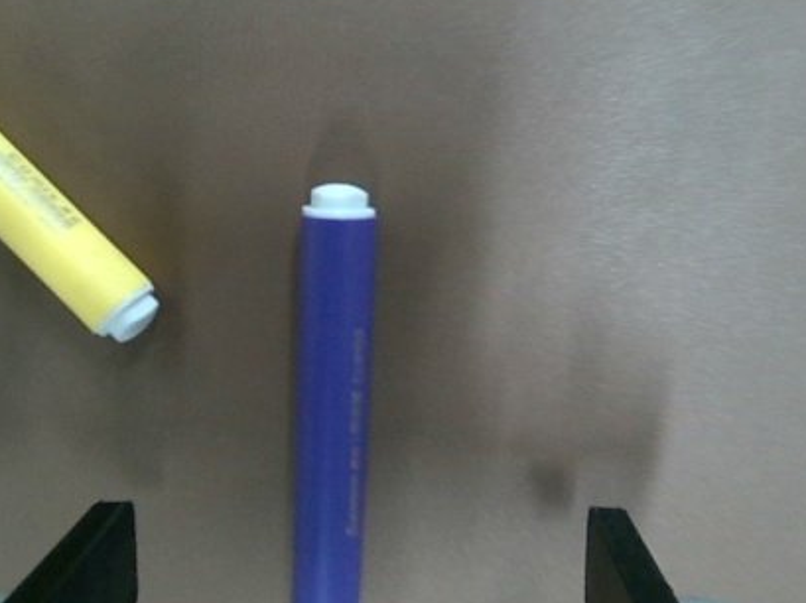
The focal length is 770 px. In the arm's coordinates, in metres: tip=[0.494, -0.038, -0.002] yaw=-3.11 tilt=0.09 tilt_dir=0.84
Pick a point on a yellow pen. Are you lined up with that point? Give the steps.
Yellow pen: at (79, 265)
Where the gripper would land: (364, 523)
Gap right in the picture ≈ -0.058 m
Gap up in the picture ≈ 0.058 m
Picture right, in the arm's axes = (cos(yaw), sin(yaw)) = (cos(-3.11), sin(-3.11)) = (-1.000, -0.032)
Picture up, in the arm's axes = (-sin(yaw), cos(yaw)) = (0.032, -1.000)
Move = gap right × picture right + gap up × picture up = -0.058 × (-1.000, -0.032) + 0.058 × (0.032, -1.000) = (0.060, -0.056) m
Target = tip + move = (0.494, -0.038) + (0.060, -0.056) = (0.554, -0.094) m
Distance to move = √(0.060² + (-0.056)²) = 0.082 m
Lined up (within 0.02 m)? 0.082 ≥ 0.02, so no
